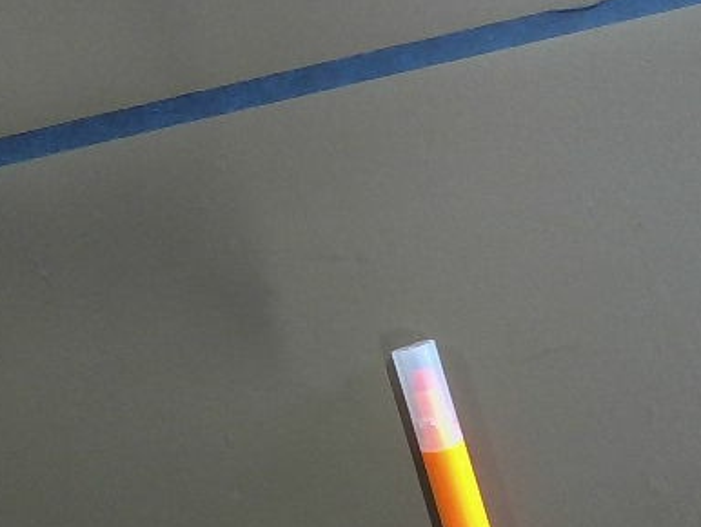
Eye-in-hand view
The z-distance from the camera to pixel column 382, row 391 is 11.8 inches.
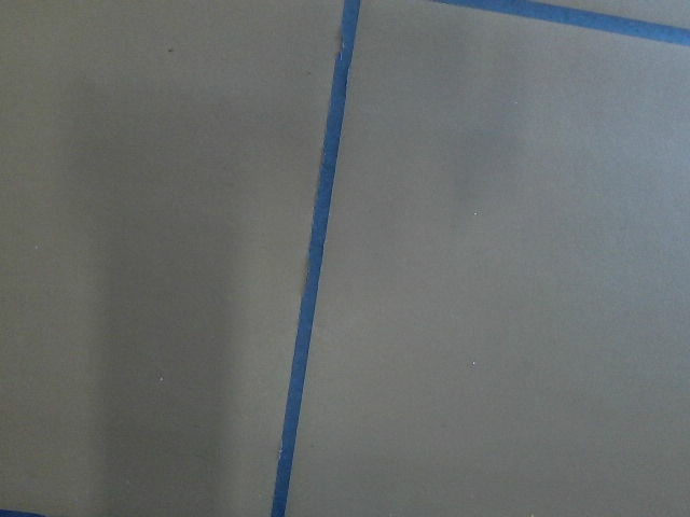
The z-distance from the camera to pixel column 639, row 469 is 14.5 inches.
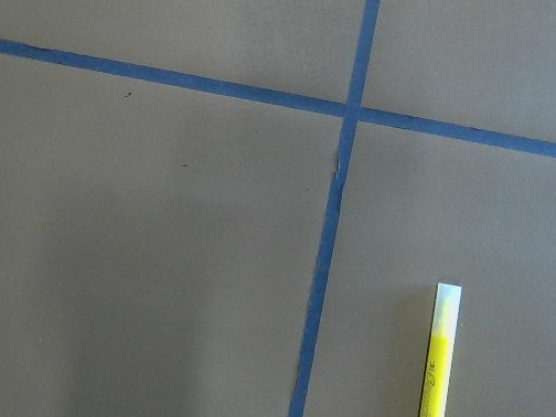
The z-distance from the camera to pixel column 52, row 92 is 14.1 inches.
